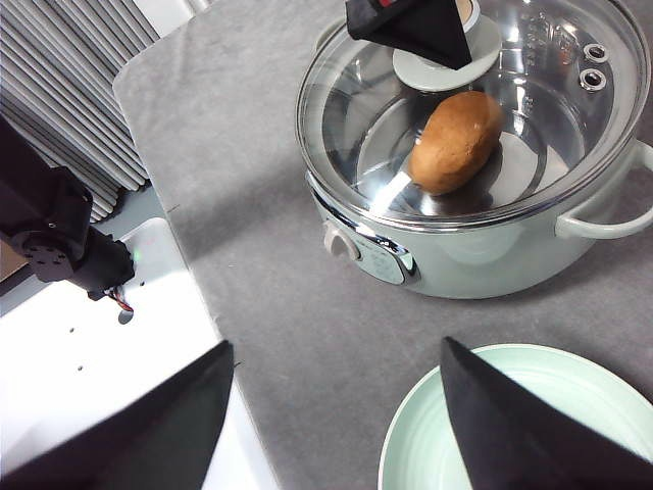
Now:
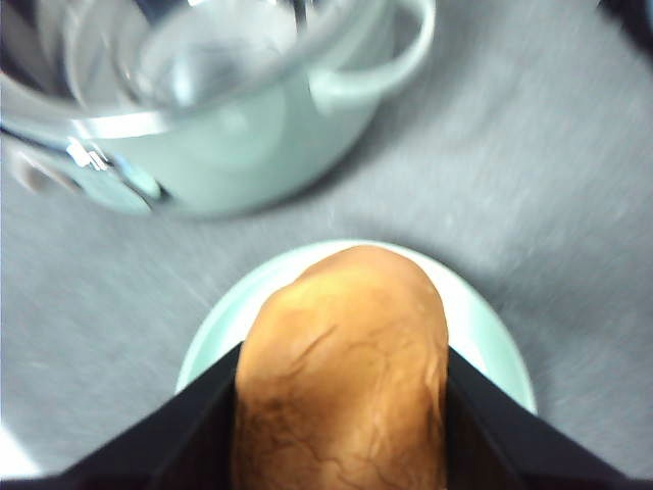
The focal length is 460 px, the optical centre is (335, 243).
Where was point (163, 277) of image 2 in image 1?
[385, 335]
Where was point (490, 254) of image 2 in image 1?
out of view
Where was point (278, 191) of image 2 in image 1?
[498, 291]
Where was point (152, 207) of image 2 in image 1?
[404, 280]
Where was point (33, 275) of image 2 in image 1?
[293, 309]
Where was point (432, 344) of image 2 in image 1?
moved
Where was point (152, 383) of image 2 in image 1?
[362, 415]
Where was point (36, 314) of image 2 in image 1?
[289, 338]
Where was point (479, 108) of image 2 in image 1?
out of view
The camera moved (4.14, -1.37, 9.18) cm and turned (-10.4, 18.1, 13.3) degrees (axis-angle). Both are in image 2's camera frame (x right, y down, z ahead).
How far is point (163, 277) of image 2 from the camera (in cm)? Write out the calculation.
Same point in image 1: (385, 335)
Lens distortion: small
Corrected for the turn = (385, 335) rotated by (10.4, -18.1, -13.3) degrees = (250, 254)
Shift in x = 250 - 163 = 87 px
Pixels from centre = 250 - 335 = -85 px
Depth = (focal length × move right - pixels from centre × move ahead) / shift = (460 × 4.14 - (-85) × 9.18) / 87 = (1904.4 - (-780.3)) / 87 = 2684.7 / 87 = 30.9 cm
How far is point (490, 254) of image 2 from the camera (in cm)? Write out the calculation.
Same point in image 1: out of view, so can't triangulate
Estimated depth ≈ 29.9 cm
